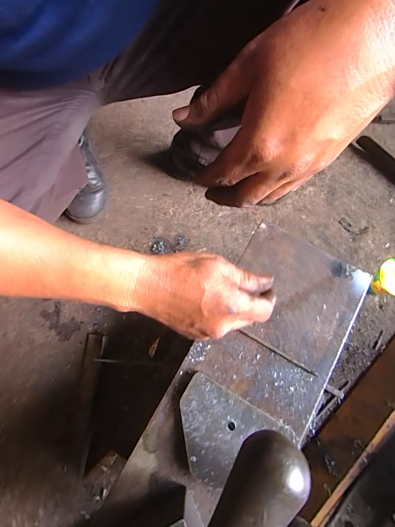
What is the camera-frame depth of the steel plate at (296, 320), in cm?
39.9
